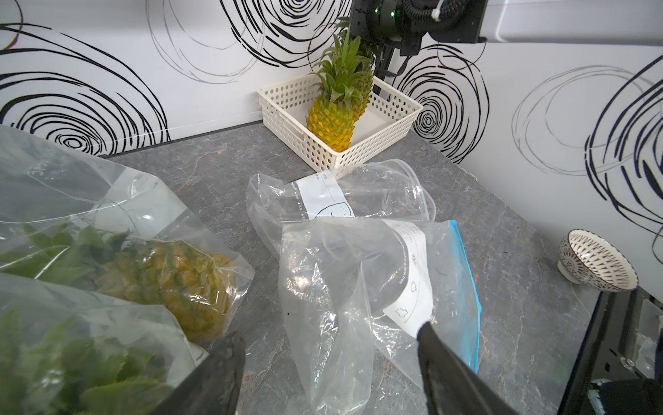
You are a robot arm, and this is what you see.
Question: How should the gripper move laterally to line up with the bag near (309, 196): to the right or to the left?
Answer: Left

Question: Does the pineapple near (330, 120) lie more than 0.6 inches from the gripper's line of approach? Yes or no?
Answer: Yes

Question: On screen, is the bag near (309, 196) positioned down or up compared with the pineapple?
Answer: Down

